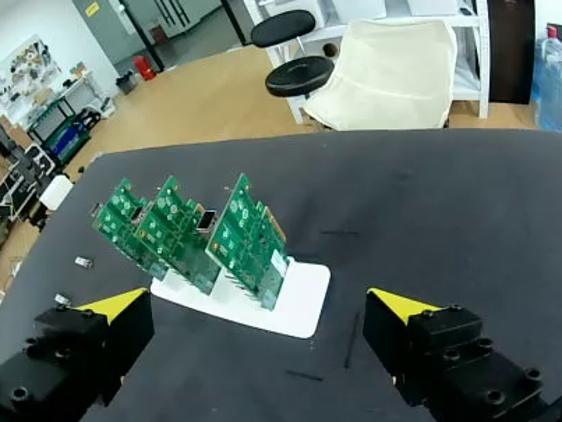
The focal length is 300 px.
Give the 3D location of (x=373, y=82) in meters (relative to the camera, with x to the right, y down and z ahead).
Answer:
(0.381, -0.517, 1.079)

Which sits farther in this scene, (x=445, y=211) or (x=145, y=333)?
(x=445, y=211)

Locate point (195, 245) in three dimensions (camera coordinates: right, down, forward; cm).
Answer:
(-8.3, 3.5, 28.0)

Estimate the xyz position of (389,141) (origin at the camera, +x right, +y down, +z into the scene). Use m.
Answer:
(0.153, -0.096, 0.386)

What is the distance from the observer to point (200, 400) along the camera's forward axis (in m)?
0.250

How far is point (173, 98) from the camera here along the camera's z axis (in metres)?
2.916

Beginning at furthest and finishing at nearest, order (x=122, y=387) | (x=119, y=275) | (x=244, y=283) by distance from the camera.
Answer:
(x=119, y=275), (x=122, y=387), (x=244, y=283)

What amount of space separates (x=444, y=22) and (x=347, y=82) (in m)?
0.481

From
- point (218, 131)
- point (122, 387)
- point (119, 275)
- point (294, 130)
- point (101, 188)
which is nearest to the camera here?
point (122, 387)

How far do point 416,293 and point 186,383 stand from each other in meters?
0.253

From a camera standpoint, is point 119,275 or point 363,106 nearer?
point 119,275

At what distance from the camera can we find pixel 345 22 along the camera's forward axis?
116.2 cm

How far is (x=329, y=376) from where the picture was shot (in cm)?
23.2

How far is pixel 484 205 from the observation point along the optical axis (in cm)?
27.4

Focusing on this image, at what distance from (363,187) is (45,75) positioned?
4729 mm

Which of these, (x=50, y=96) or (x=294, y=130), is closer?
(x=294, y=130)

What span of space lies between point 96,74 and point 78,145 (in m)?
1.510

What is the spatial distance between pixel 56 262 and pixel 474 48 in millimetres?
1847

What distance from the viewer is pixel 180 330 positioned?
0.312 metres

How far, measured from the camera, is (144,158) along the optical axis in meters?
0.615

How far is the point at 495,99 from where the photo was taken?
4.149ft

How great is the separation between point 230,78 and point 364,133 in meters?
2.653

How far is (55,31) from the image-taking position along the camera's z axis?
2857 mm
